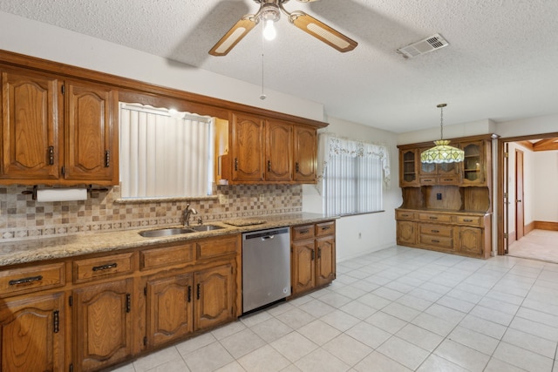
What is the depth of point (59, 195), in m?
2.004
